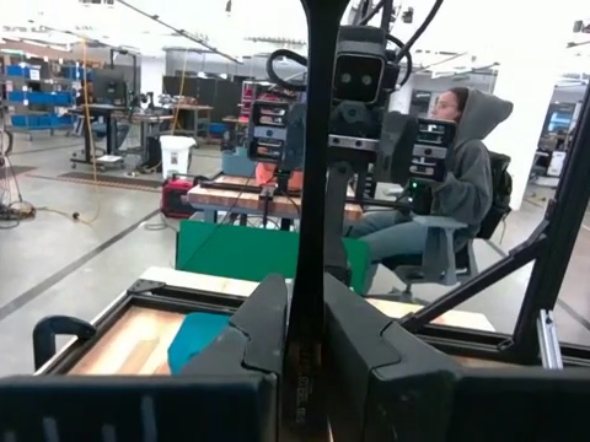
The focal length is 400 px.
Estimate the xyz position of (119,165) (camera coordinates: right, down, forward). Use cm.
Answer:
(-259.4, -82.9, 568.3)

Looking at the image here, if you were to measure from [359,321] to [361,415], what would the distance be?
19mm

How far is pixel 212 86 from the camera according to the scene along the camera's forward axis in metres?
5.32

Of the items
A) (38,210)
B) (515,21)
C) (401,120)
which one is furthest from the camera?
(515,21)

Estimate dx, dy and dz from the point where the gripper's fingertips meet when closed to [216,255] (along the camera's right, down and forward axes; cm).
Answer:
(-36.0, 14.0, 169.1)

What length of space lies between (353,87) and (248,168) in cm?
185.3

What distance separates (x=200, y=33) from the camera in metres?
5.08

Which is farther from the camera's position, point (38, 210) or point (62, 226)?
point (38, 210)

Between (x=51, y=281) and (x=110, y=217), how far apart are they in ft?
4.94

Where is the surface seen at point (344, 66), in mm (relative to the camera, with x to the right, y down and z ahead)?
(45, -141, 370)

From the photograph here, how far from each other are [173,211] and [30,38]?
127.63 inches

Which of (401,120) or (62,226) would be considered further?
(62,226)

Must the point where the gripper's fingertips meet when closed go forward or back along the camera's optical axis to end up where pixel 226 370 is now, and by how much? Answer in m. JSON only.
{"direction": "back", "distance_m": 0.052}

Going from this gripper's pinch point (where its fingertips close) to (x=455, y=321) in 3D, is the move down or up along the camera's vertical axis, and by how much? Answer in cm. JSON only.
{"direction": "down", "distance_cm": 18.6}

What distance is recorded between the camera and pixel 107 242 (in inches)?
134.63

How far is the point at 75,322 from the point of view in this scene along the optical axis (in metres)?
0.61

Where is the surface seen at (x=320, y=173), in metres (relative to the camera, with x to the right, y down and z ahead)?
(0.005, -0.011, 0.090)

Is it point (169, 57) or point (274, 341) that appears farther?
point (169, 57)

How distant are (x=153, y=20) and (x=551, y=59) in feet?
15.75

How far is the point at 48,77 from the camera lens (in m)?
5.25

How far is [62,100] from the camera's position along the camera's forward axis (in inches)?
212.85

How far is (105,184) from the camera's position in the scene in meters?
5.24

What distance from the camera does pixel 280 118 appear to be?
37.2 cm

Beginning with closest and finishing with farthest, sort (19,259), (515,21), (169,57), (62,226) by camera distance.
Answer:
(19,259), (62,226), (515,21), (169,57)

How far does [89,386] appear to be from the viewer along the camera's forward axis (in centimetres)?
3.3

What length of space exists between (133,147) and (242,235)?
4.73 m

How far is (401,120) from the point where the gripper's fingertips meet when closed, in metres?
0.28
